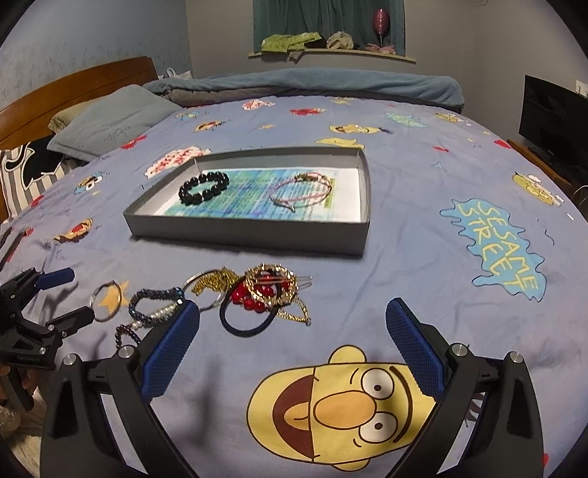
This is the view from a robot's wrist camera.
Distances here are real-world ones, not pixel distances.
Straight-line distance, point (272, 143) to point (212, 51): 228.1 cm.
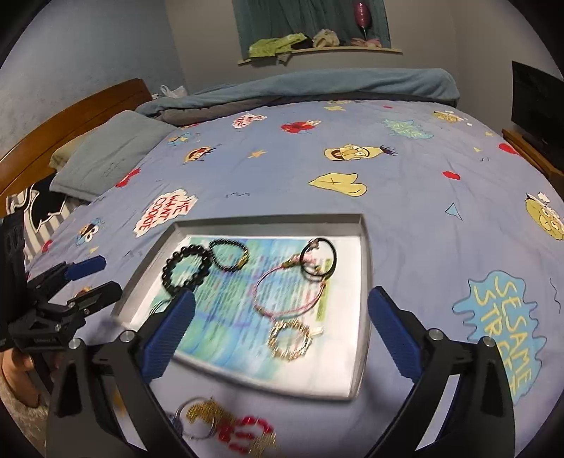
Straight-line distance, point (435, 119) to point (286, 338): 79.9 cm.
